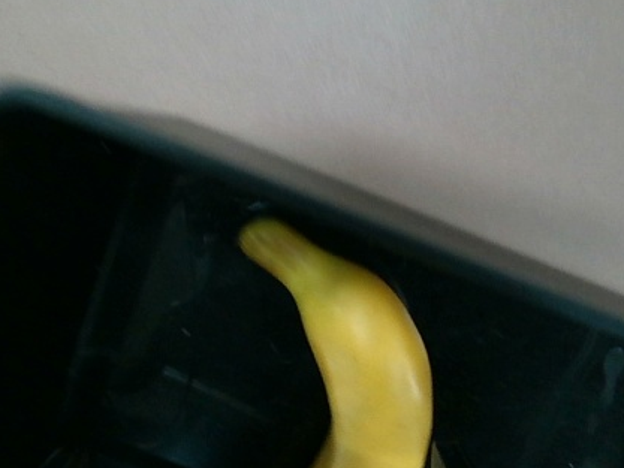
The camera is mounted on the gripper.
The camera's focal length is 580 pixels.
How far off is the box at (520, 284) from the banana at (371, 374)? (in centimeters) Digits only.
7.2
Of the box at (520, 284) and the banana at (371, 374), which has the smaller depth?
box
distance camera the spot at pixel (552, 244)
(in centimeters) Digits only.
22.0
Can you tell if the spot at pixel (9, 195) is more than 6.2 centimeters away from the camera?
Yep.
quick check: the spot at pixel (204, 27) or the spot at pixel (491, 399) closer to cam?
spot at pixel (204, 27)
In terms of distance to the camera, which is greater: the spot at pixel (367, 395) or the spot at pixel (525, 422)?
spot at pixel (525, 422)
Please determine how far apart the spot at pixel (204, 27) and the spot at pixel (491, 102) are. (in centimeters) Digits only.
10.5
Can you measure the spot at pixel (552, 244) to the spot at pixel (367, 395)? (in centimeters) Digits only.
9.2
